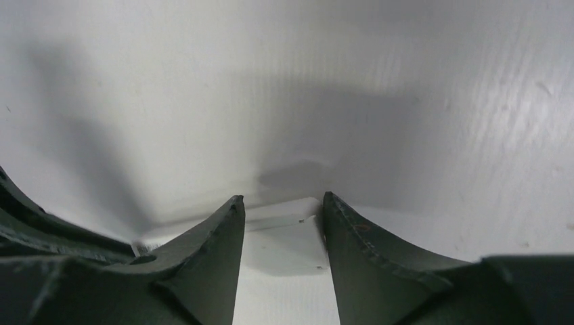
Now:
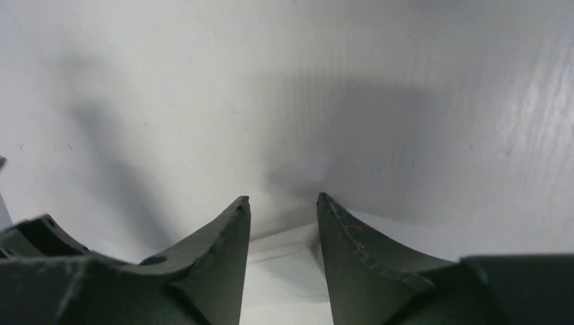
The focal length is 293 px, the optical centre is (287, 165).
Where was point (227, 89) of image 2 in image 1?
[171, 37]
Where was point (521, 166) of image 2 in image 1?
[460, 116]
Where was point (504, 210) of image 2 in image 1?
[444, 162]
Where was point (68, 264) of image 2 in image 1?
on the gripper
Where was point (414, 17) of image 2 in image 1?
out of view
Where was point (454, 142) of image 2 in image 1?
[400, 93]
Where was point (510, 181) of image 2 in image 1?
[450, 131]
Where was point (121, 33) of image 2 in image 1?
out of view
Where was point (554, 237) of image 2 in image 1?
[486, 186]
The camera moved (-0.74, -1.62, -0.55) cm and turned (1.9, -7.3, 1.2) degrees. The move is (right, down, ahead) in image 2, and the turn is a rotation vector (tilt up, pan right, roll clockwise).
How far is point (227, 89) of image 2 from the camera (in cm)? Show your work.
Match in image 1: (171, 37)
Lens distortion: small
With the camera's turn undone = (171, 37) rotated by (-1.9, 7.3, -1.2) degrees = (211, 55)
Shift in y = 55 - 89 = -34 px
Pixels from centre = 55 - 165 = -110 px
Depth = (focal length * move down - pixels from centre * move ahead) / shift = (293 * (-1.62) - (-110) * (-0.55)) / (-34) = (-474.66 - 60.5) / (-34) = -535.16 / (-34) = 15.7 cm
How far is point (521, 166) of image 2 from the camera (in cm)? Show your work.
Match in image 1: (460, 116)
Lens distortion: small
With the camera's turn undone = (460, 116) rotated by (-1.9, 7.3, -1.2) degrees = (512, 118)
Shift in y = 118 - 166 = -48 px
Pixels from centre = 118 - 165 = -47 px
Depth = (focal length * move down - pixels from centre * move ahead) / shift = (293 * (-1.62) - (-47) * (-0.55)) / (-48) = (-474.66 - 25.85) / (-48) = -500.51 / (-48) = 10.4 cm
